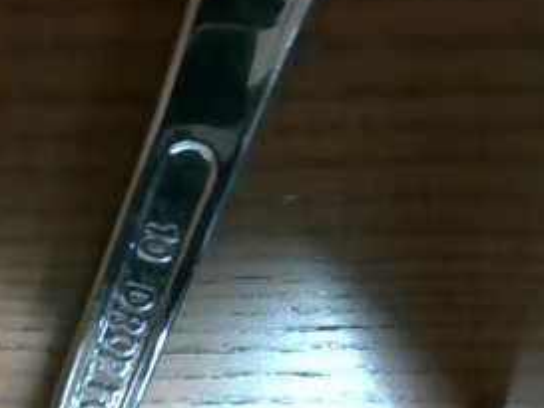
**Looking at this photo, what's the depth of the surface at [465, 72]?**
~73 millimeters.

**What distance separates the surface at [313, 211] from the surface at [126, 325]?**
~26 millimeters.

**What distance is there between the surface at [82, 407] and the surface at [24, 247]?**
~23 millimeters.

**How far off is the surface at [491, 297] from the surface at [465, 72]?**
~30 millimeters.

